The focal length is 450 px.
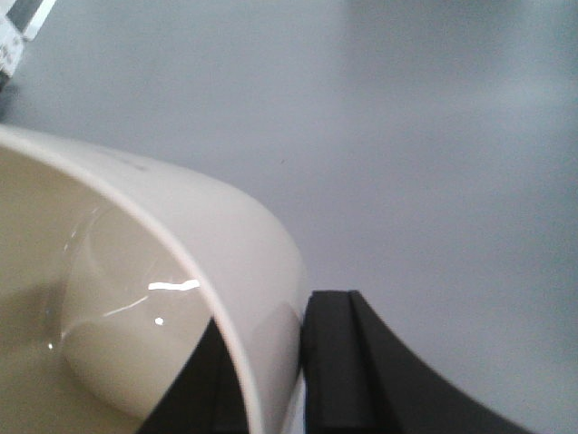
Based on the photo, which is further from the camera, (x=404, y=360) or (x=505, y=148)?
(x=505, y=148)

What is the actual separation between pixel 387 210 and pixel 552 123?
772 millimetres

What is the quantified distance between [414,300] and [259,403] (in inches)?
47.08

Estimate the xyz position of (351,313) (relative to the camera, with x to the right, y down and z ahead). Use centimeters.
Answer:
(1.5, 2.3, 10.6)

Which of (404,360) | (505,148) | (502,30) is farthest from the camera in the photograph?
(505,148)

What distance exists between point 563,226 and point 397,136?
1.878 feet

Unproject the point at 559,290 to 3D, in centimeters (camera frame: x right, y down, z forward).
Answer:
(67.1, 18.1, 113.2)

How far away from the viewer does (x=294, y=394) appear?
0.102 m

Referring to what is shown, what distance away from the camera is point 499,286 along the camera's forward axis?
117.4cm

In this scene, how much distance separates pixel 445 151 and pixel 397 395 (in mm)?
1456

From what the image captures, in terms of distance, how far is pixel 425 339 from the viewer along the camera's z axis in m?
1.146

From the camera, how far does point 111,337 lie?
0.169 metres

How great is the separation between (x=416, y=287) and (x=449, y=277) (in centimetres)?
9.1

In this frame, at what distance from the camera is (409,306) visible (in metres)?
1.202

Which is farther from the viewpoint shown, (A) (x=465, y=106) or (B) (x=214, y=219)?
(A) (x=465, y=106)

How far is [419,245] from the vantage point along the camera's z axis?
1.296 meters

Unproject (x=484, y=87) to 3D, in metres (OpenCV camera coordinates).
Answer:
(0.565, -0.374, 1.295)

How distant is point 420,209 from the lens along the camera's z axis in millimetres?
1292

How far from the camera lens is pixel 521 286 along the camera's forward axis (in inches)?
45.70

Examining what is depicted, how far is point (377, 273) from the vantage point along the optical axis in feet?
4.109

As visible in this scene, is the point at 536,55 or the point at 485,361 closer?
the point at 485,361

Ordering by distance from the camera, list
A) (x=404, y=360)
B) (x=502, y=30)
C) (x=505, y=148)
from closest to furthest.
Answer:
(x=404, y=360)
(x=502, y=30)
(x=505, y=148)

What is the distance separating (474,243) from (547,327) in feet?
0.896
